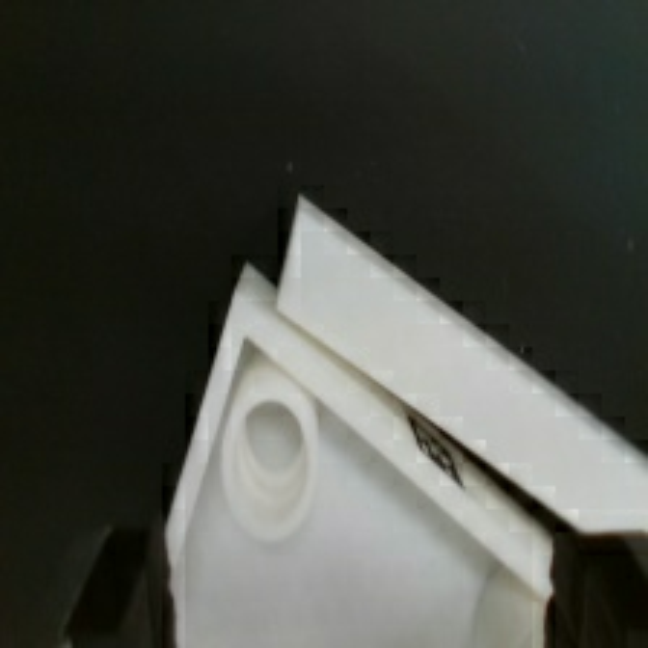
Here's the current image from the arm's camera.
Input: Tell me the distance from the viewpoint to the slab at (348, 507). (in centimeters) Answer in JSON.
Output: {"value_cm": 18.6}
Input: What's the camera's distance to the round socket at (270, 449) (centimeters)? Answer in JSON.
Output: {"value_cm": 17.2}
Input: Quick check: how far is the slab at (348, 507) from the round socket at (270, 449) (centimeters)? Answer in JSON.
Output: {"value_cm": 3.6}
